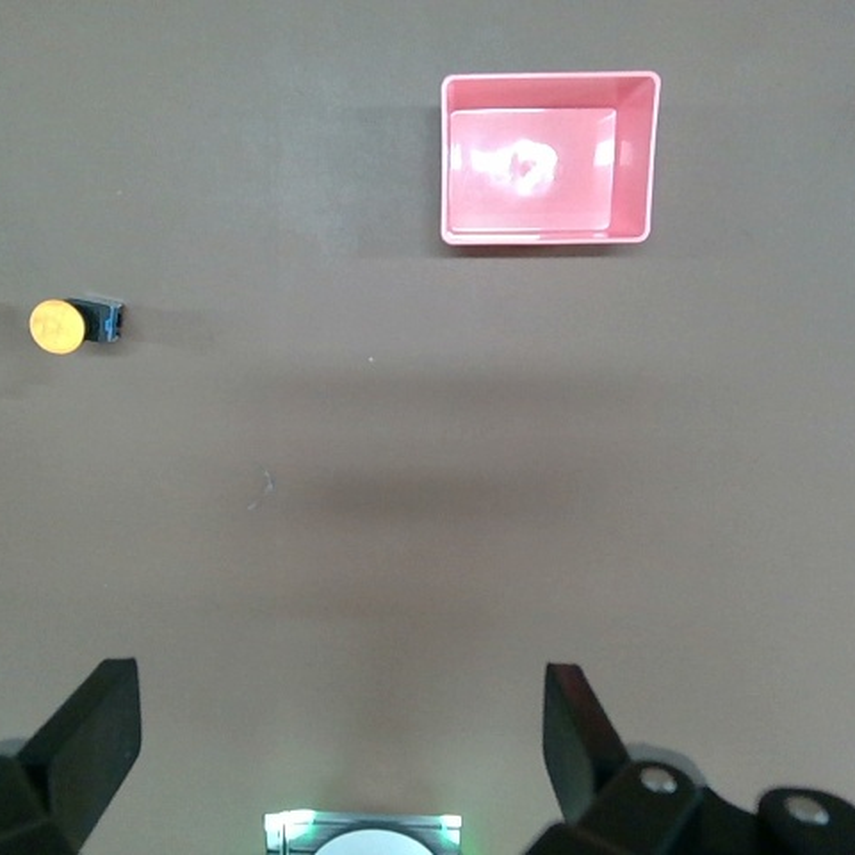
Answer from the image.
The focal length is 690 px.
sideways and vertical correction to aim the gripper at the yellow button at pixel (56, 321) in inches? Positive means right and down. -9.1, -3.9
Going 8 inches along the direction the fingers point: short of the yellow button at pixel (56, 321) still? yes
